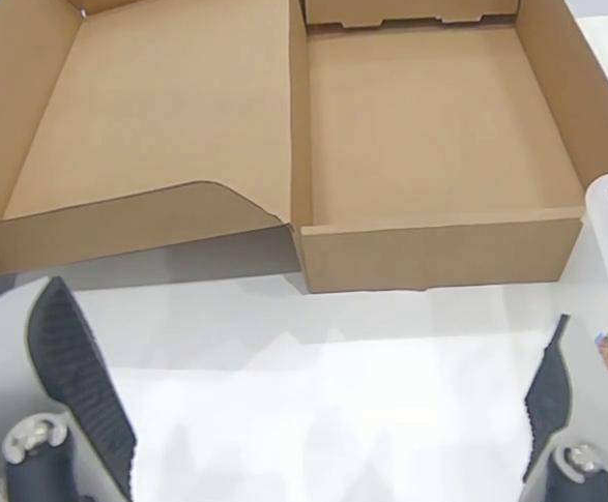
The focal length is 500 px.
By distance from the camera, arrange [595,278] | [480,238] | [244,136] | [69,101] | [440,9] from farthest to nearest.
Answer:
1. [440,9]
2. [69,101]
3. [244,136]
4. [480,238]
5. [595,278]

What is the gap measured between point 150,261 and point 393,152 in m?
0.204

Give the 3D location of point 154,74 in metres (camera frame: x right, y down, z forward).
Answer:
(-0.118, -0.140, 0.399)

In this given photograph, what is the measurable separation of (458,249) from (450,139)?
149 millimetres

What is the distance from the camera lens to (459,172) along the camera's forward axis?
385 mm

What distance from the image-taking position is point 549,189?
1.214 ft

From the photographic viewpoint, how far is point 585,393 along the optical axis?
0.095 meters

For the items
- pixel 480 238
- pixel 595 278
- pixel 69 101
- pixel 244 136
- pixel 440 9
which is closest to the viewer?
pixel 595 278

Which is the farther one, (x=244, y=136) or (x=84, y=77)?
(x=84, y=77)

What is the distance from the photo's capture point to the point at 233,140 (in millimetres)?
337

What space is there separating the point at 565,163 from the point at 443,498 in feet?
0.878

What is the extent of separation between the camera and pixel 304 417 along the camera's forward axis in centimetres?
27.7

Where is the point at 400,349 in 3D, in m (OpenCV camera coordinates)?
(0.059, 0.060, 0.300)

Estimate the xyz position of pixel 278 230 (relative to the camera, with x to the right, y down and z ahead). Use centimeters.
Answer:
(-1.8, -1.4, 35.4)

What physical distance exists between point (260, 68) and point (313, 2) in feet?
0.463

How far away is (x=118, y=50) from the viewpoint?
42.9cm

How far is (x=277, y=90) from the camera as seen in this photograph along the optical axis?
1.173 ft

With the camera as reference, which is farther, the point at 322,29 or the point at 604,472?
the point at 322,29

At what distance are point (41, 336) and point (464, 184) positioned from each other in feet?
1.109

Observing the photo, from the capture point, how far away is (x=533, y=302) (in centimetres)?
31.2

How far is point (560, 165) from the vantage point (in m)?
0.383

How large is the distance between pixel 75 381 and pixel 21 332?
0.015 meters

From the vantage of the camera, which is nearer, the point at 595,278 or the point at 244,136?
the point at 595,278
